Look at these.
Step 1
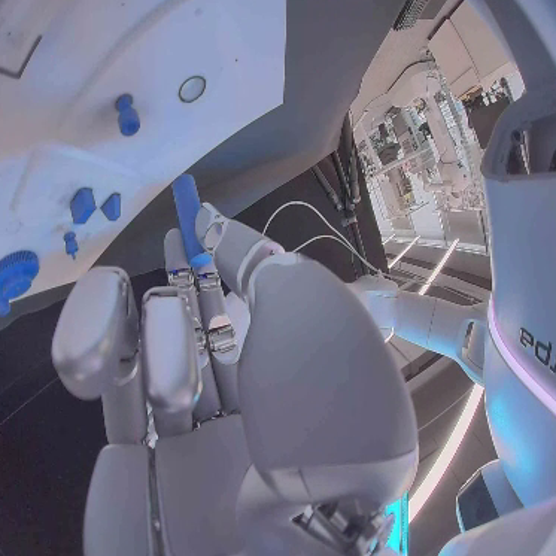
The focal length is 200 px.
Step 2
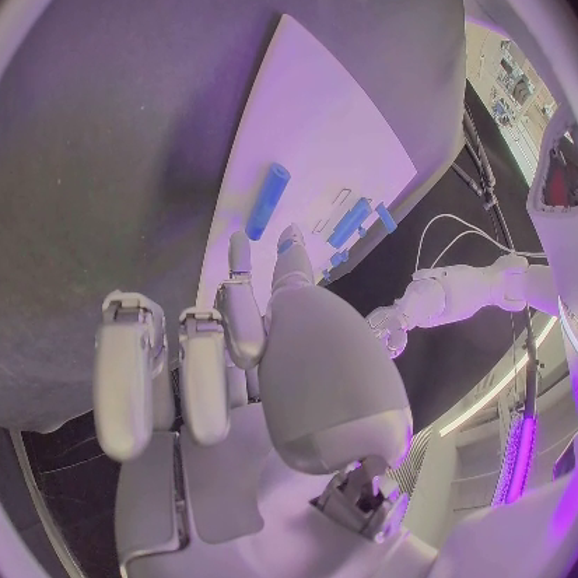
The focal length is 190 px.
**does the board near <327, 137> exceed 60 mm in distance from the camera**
yes

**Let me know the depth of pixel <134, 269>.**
Approximately 106 mm.

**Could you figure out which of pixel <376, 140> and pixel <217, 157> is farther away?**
Pixel <376, 140> is the more distant one.

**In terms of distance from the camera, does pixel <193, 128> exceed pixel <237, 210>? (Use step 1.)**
no

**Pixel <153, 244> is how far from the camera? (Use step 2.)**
About 103 mm.

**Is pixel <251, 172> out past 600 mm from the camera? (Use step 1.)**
no

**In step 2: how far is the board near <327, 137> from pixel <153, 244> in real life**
136 mm

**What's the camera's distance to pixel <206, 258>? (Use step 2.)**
I'd say 148 mm.

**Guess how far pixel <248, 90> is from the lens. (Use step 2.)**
Roughly 70 mm.

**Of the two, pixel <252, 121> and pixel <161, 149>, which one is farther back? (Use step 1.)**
Pixel <252, 121> is more distant.

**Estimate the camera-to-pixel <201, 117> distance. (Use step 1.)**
Pixel <201, 117> sits about 156 mm away.

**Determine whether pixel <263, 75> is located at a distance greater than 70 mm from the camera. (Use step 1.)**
yes

